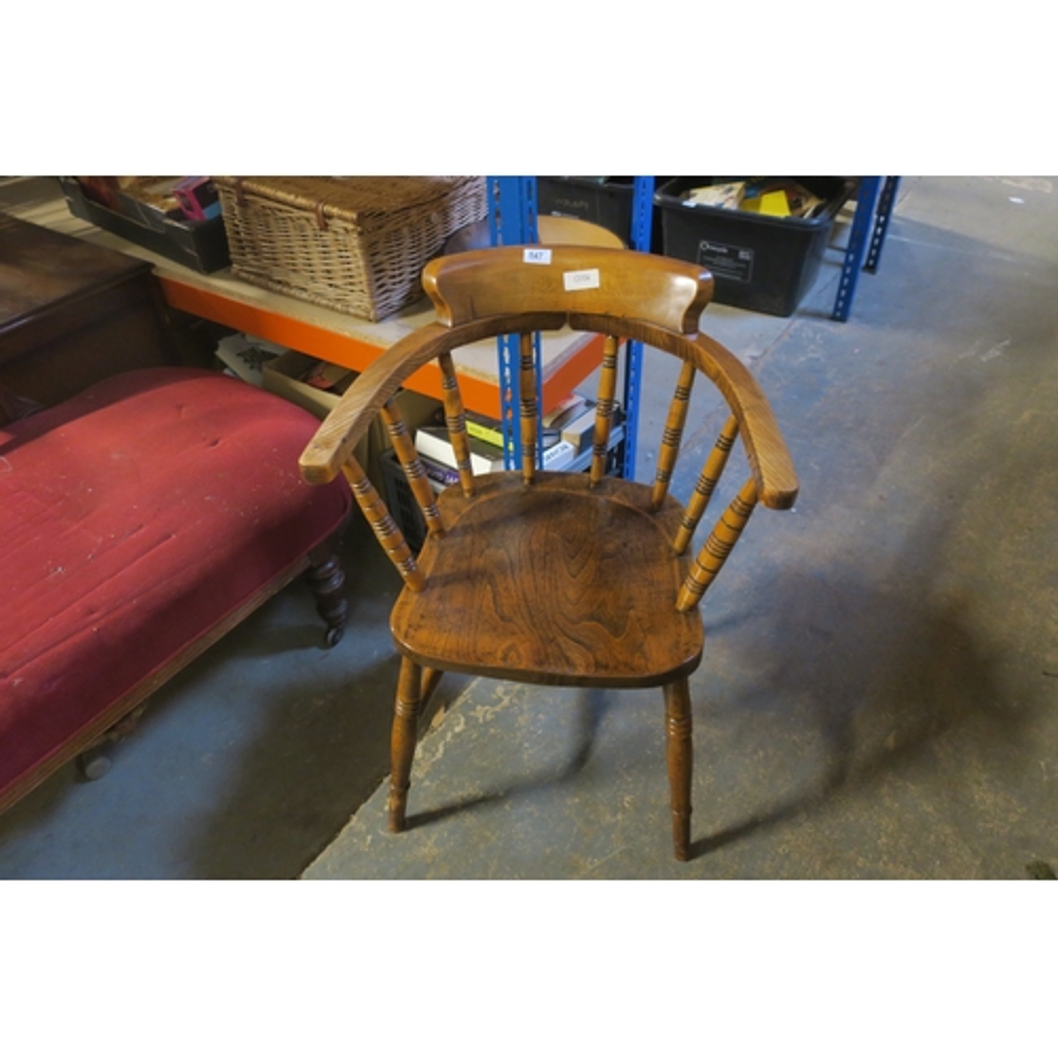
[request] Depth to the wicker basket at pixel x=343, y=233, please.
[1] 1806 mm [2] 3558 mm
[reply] 1
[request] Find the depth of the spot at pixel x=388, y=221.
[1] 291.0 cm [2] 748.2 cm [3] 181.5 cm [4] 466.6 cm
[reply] 3
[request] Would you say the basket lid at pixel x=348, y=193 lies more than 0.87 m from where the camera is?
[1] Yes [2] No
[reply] 1
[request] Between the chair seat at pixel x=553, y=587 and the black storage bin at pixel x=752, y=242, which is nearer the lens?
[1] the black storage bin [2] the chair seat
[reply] 2
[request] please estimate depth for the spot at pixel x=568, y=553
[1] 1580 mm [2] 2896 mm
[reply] 1
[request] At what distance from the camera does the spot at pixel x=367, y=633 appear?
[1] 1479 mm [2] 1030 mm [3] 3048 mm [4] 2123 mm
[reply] 4
